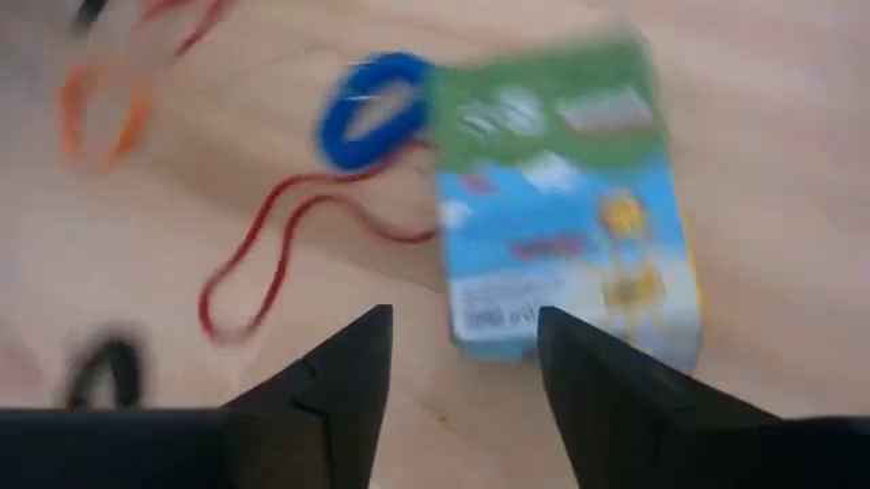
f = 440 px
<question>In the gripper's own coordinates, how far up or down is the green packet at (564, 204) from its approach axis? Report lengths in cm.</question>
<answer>2.0 centimetres up</answer>
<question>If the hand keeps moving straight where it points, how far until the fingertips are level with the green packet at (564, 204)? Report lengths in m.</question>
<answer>0.037 metres</answer>
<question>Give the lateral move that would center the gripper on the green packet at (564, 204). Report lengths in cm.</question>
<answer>3.1 centimetres right</answer>
